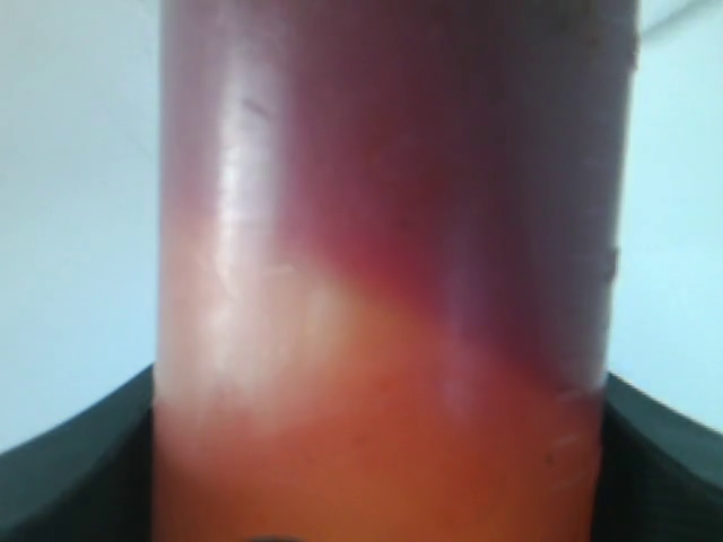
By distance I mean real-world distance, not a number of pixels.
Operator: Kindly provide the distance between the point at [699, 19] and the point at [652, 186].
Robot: ~4.2 inches
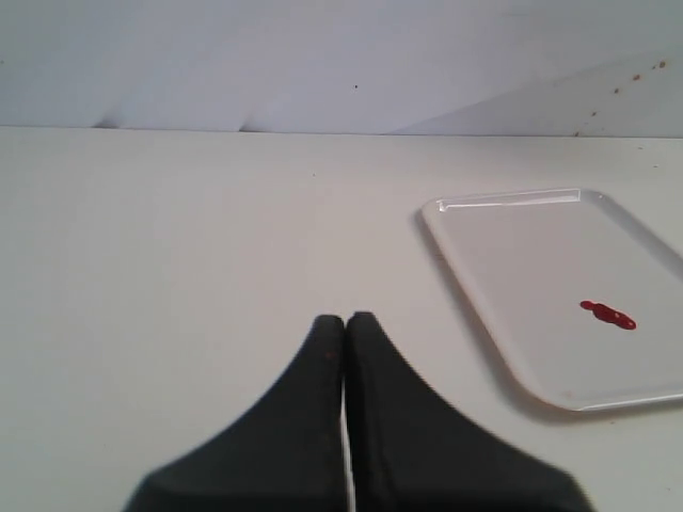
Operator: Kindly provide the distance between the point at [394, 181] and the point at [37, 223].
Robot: ~13.2 inches
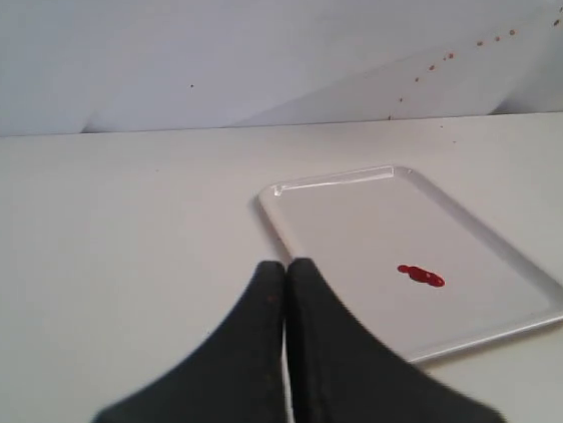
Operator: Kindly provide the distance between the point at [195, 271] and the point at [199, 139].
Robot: ~10.1 inches
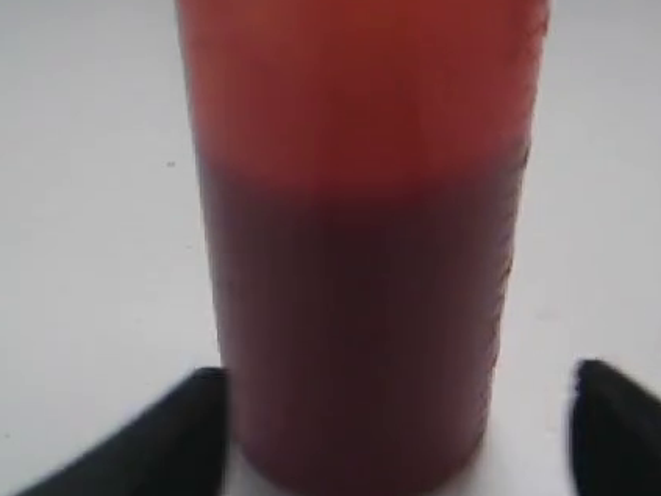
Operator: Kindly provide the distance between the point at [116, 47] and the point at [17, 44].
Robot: ~2.0 inches
